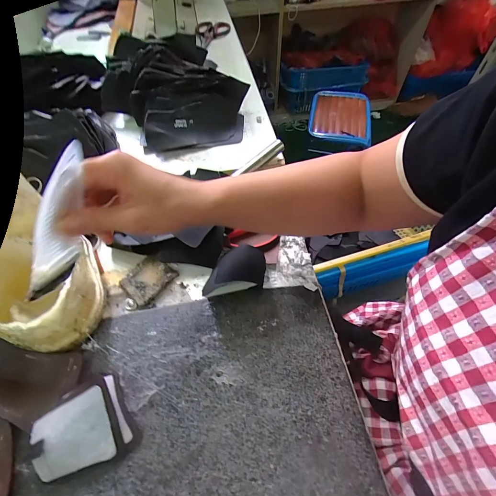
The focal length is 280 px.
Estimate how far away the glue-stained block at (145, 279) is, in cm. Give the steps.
Endpoints: (134, 307), (173, 268)
Real span ≈ 7.4 cm
Span in the image = √((173 − 134)² + (307 − 268)²) = 55 px
Distance from the camera = focal length × real span / span in the image = 280 × 7.4 / 55 = 37.7 cm
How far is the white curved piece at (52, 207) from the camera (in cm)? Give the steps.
Endpoints: (76, 139), (29, 298)
Real span ≈ 13.6 cm
Span in the image = √((76 − 29)² + (298 − 139)²) = 166 px
Distance from the camera = focal length × real span / span in the image = 280 × 13.6 / 166 = 22.9 cm
